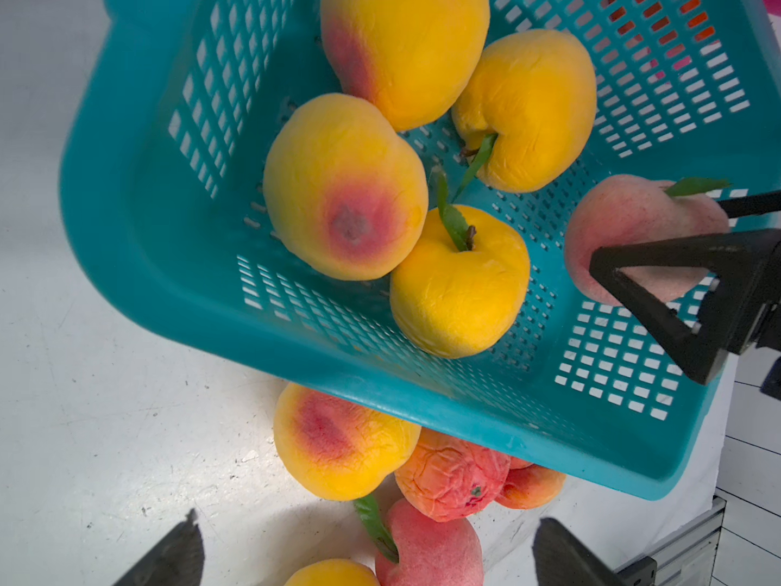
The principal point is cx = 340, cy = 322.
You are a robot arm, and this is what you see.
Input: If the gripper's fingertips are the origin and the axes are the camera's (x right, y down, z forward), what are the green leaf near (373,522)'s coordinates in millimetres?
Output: [12, 74, 153]
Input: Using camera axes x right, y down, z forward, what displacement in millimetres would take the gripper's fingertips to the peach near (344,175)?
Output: [-4, -105, 46]
